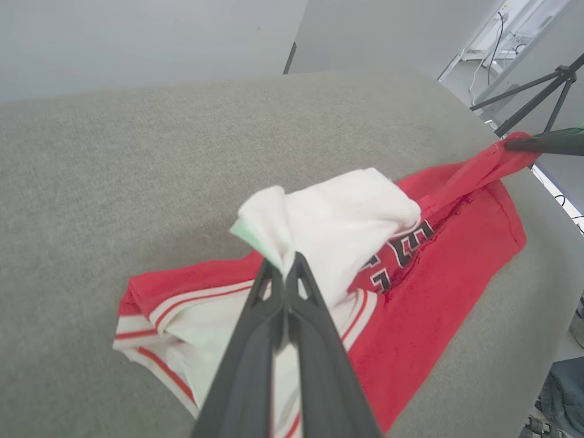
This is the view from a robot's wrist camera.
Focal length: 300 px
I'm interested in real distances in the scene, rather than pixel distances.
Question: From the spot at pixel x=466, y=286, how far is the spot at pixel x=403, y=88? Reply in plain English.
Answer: Straight line: 37.9 centimetres.

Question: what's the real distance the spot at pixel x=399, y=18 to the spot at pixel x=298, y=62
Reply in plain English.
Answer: Straight line: 38.5 centimetres.

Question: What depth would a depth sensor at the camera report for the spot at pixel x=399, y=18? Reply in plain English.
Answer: I'd say 90.9 centimetres.

